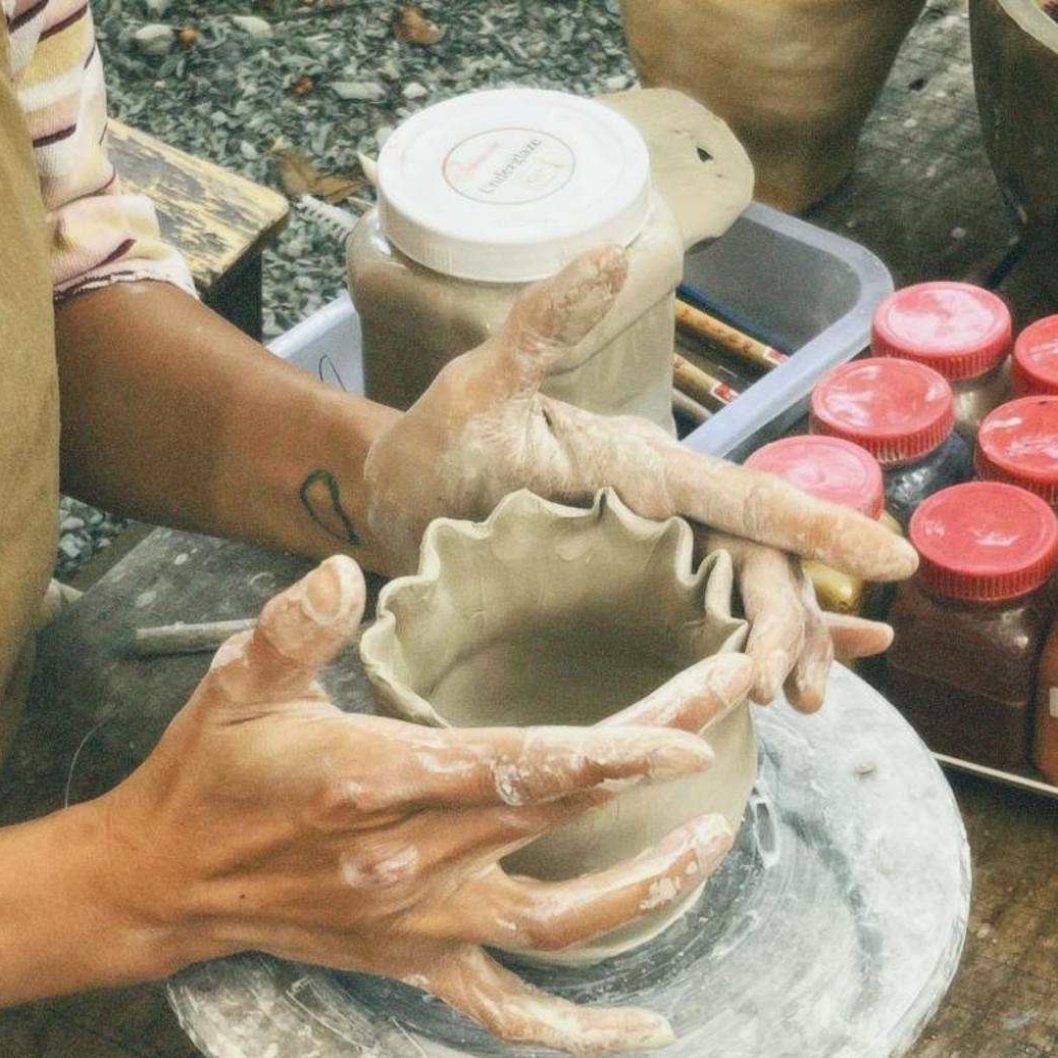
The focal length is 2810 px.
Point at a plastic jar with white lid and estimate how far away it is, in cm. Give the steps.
Location: (510, 238)
Edges: (367, 213), (677, 283)
Apparent size = √((677 - 367)² + (283 - 213)²) = 318 px
True size ≈ 12.0 cm
Depth = focal length × true size / apparent size = 2810 × 12.0 / 318 = 106.0 cm
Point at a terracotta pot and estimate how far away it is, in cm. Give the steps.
Location: (567, 660)
Edges: (465, 521), (698, 893)
Apparent size = √((698 - 465)² + (893 - 521)²) = 439 px
True size ≈ 13.3 cm
Depth = focal length × true size / apparent size = 2810 × 13.3 / 439 = 85.1 cm
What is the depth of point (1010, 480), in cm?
102.0
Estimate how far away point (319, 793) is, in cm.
79.4
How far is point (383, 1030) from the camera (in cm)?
82.0
